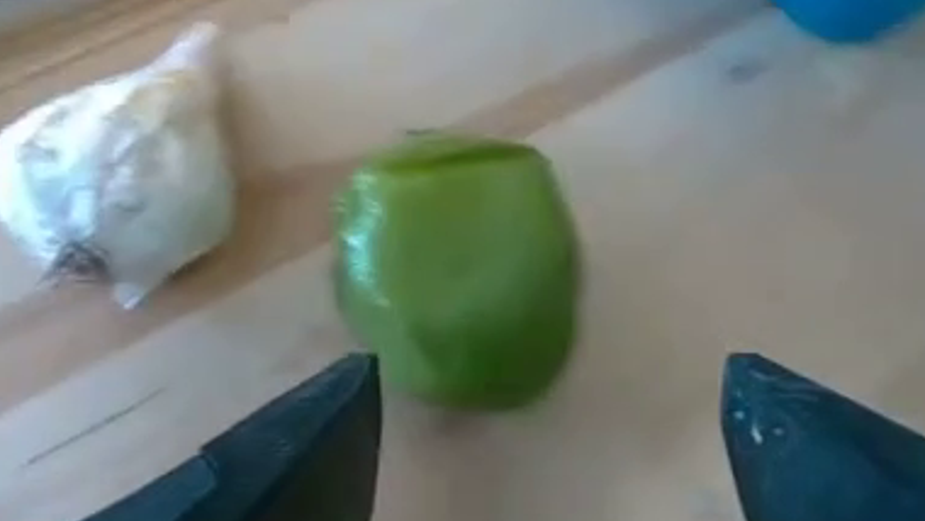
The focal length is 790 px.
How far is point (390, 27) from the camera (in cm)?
19.2
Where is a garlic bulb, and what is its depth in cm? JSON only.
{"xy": [108, 169], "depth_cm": 13.1}
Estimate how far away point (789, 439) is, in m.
0.09
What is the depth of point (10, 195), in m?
0.13
